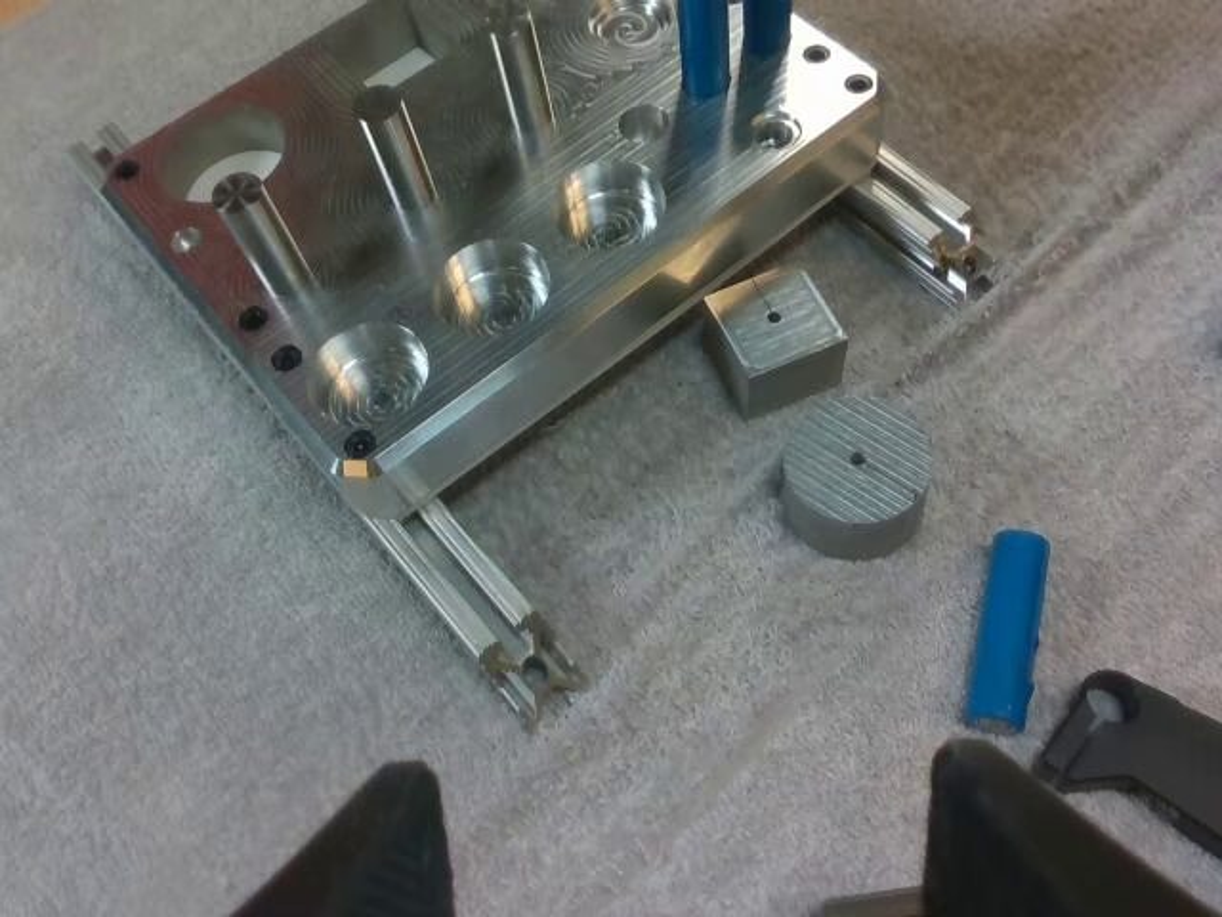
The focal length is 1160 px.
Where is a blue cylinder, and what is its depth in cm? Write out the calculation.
Pixel: (999, 696)
Opposite edges: (994, 733), (1027, 531)
Apparent span = √((1027 - 994)² + (733 - 531)²) = 205 px
True span ≈ 6.6 cm
Distance = focal length × true span / apparent span = 1160 × 6.6 / 205 = 37.3 cm
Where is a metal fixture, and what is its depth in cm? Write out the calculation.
Pixel: (774, 339)
Opposite edges: (717, 363), (836, 315)
Apparent span = √((836 - 717)² + (363 - 315)²) = 128 px
True span ≈ 4.6 cm
Distance = focal length × true span / apparent span = 1160 × 4.6 / 128 = 41.7 cm
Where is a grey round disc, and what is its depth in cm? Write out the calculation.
Pixel: (860, 457)
Opposite edges: (856, 398), (856, 558)
Apparent span = 558 - 398 = 160 px
True span ≈ 5.5 cm
Distance = focal length × true span / apparent span = 1160 × 5.5 / 160 = 39.9 cm
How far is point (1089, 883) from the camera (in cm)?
8.0
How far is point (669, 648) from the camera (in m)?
0.390
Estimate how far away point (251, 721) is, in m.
0.393
